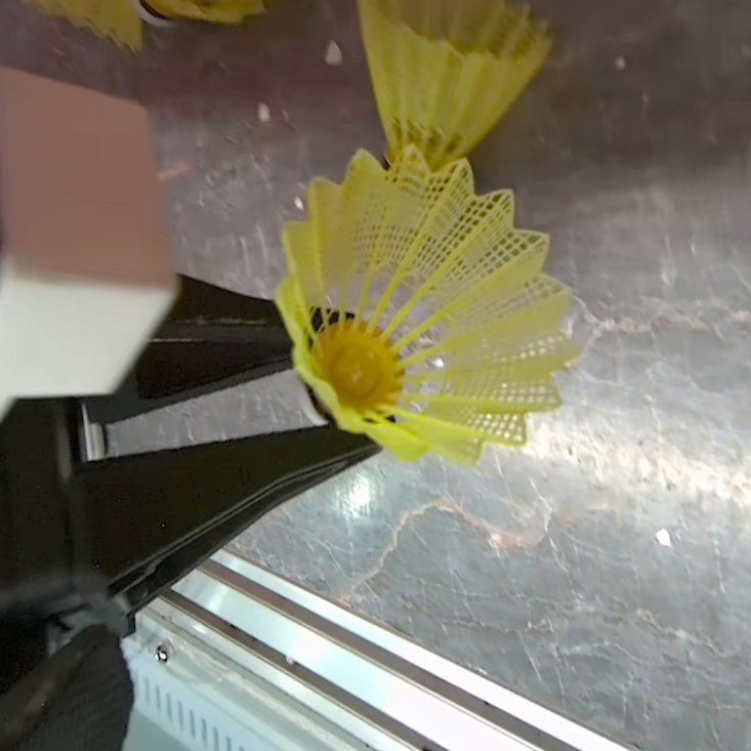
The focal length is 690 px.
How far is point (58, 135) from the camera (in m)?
0.08
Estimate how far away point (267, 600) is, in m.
0.36
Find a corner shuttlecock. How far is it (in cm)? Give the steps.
Location: (435, 116)
Edge pixels: (371, 74), (550, 40)
Apparent size = sqrt((550 - 371)^2 + (74 - 40)^2) = 182 px
True size: about 6.3 cm
Distance = focal length * true size / apparent size = 690 * 6.3 / 182 = 23.9 cm
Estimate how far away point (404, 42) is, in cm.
20.4
